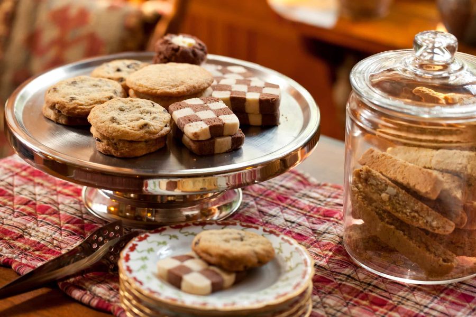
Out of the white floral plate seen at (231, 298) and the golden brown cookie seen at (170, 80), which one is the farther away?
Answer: The golden brown cookie.
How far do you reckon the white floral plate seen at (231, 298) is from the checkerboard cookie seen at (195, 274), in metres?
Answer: Around 0.037 metres.
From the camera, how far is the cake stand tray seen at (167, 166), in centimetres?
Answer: Around 86.2 centimetres.
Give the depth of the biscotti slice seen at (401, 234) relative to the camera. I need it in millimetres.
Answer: Around 826 millimetres.
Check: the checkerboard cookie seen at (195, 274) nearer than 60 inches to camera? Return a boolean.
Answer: True
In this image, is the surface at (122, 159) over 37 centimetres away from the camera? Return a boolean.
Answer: True
